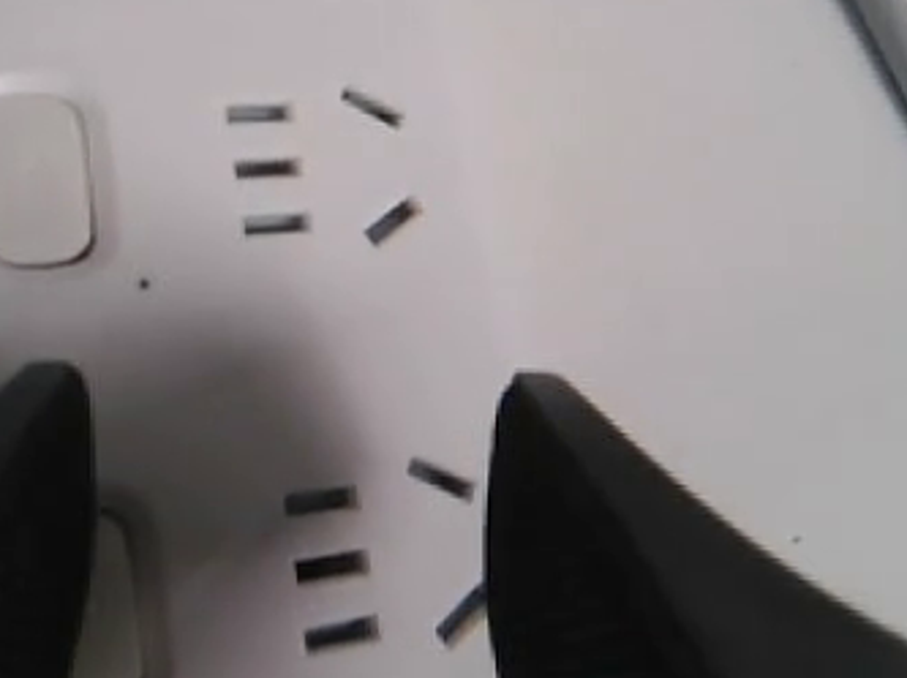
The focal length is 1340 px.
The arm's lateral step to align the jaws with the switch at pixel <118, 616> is 0.016 metres to the left.
